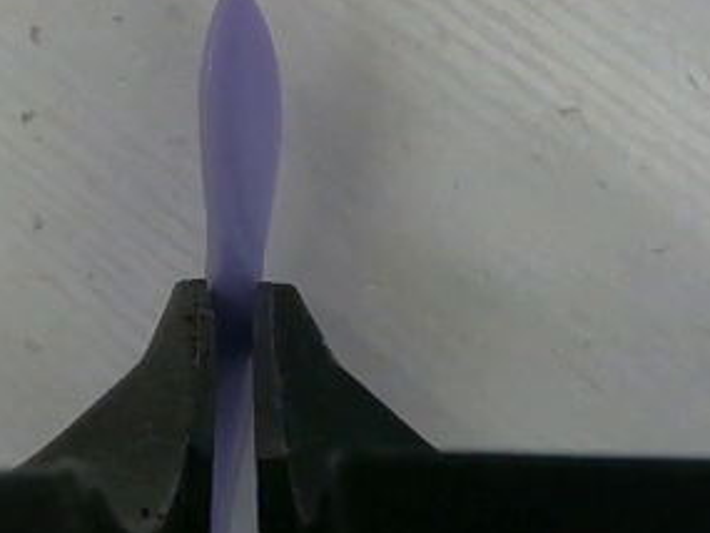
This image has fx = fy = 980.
For this photo, is point column 175, row 325 or point column 123, row 93 closer to the camera?
point column 175, row 325
How much distance lies between point column 521, row 327 and point column 143, row 11, point to point? [mm] Number only.
90
What's the distance from my viewpoint to point column 285, row 43? [mm] Number only.
175
Tell me the distance from the camera to point column 143, row 11. [mm] Number only.
174
